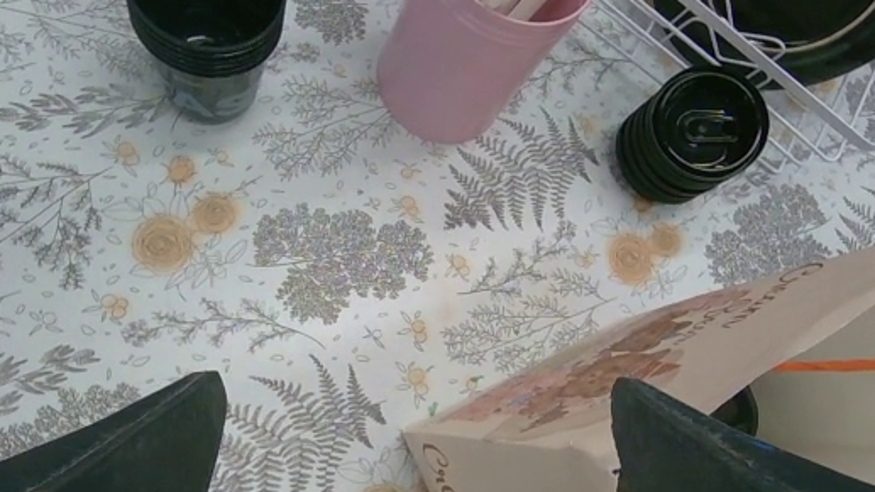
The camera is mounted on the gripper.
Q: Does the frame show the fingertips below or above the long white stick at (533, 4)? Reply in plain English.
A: The fingertips appear below the long white stick at (533, 4) in the frame.
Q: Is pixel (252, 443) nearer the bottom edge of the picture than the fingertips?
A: Yes.
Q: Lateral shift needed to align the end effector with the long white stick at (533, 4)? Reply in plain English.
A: The lateral offset of the long white stick at (533, 4) from the gripper fingertips is 72 millimeters right.
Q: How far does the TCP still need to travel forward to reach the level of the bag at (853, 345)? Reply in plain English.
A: The fingertips would draw even with the bag at (853, 345) after a forward move of 137 millimeters.
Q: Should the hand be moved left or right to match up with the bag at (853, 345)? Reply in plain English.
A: To line up with the bag at (853, 345), the gripper must shift right.
